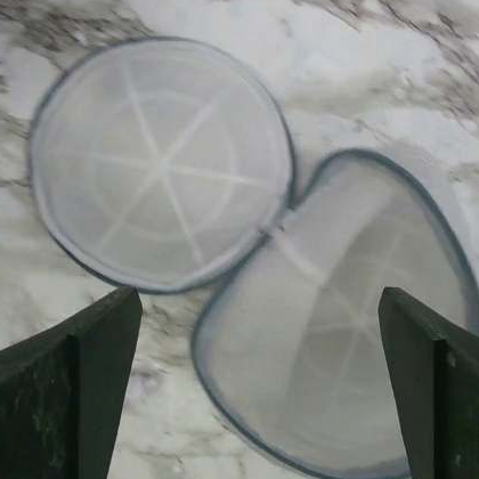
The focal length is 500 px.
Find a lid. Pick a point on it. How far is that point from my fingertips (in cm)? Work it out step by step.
Where the fingertips would meet: pixel (256, 296), depth ≈ 14.9 cm
Lid: pixel (163, 171), depth ≈ 31.7 cm
Forward = object depth - fingertip depth = 31.7 - 14.9 = 16.8 cm
Right of the fingertips ≈ -6.8 cm
Down from the fingertips ≈ -5.9 cm
Total distance = √(forward² + right² + down²) = √(16.8² + (-6.8)² + (-5.9)²) = 19.1 cm
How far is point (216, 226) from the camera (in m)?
0.33
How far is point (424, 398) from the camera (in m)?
0.11
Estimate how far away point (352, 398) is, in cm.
32.8
